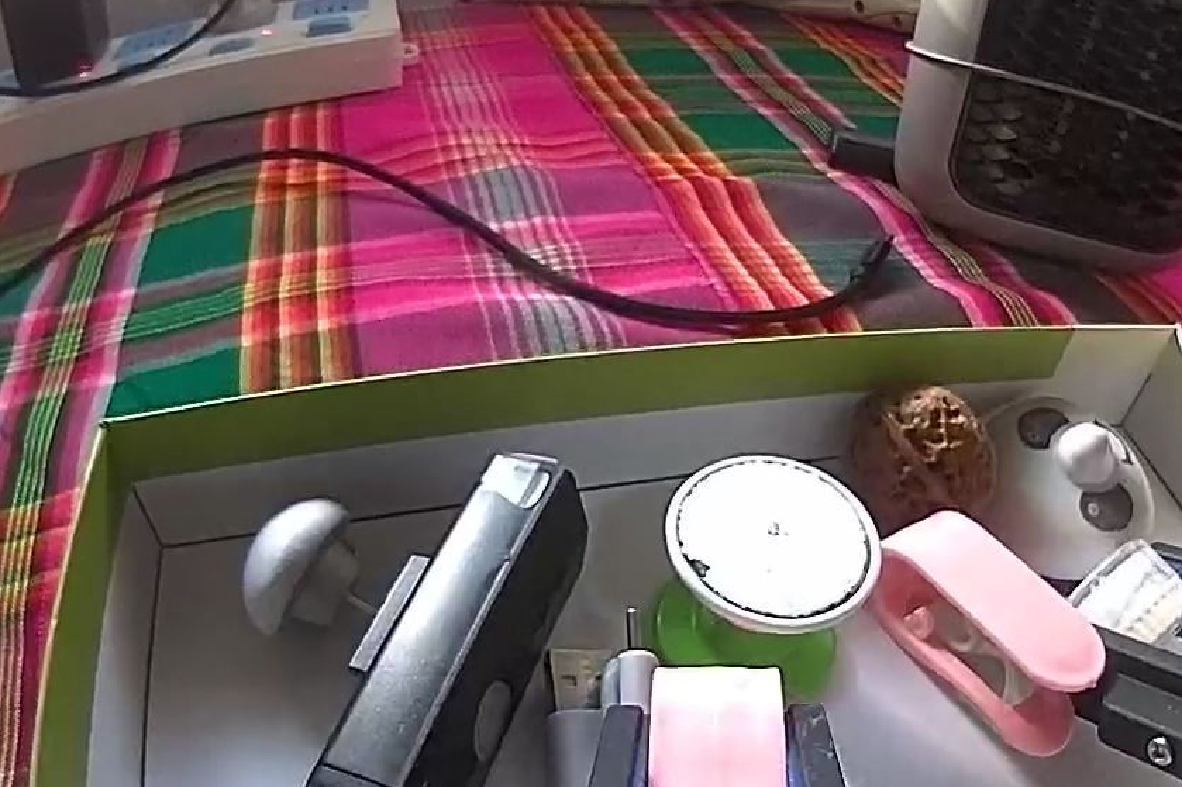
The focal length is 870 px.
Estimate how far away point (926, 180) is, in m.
0.26
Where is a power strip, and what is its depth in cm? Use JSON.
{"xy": [154, 87], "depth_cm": 25.5}
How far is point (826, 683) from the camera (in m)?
0.15
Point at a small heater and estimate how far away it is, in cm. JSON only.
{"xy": [1092, 89], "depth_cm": 22.3}
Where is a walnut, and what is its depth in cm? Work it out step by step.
Pixel: (923, 434)
Opposite edges: (845, 469), (988, 437)
Size in pixels = √((988 - 845)² + (469 - 437)²) = 147 px
Actual size ≈ 2.9 cm
Distance = focal length · actual size / size in pixels = 870 · 2.9 / 147 = 17.2 cm
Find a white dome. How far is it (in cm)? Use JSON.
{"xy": [1085, 483], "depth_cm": 17.0}
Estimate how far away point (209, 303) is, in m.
0.20
